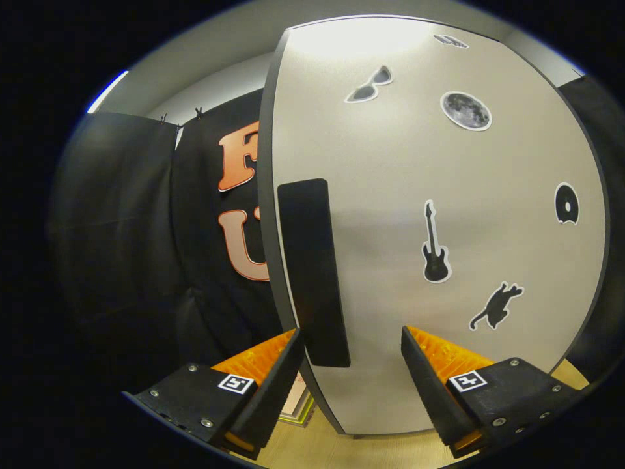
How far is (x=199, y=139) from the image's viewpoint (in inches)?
26.46

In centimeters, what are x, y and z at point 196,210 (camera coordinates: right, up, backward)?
(-40.2, 9.7, -65.1)

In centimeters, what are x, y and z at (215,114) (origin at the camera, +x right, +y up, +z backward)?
(-42.7, 55.5, -67.8)

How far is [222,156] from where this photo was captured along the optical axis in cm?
65.4

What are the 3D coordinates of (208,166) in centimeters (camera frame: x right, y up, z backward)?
(-37.7, 27.2, -65.7)

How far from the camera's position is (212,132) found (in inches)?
26.32

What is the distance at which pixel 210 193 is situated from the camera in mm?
651

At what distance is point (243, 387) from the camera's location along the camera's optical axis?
7.0 centimetres

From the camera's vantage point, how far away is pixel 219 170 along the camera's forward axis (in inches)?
25.68

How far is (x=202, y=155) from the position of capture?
66.3 cm

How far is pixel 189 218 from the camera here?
2.133 ft

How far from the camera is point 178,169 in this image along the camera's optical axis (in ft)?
2.18
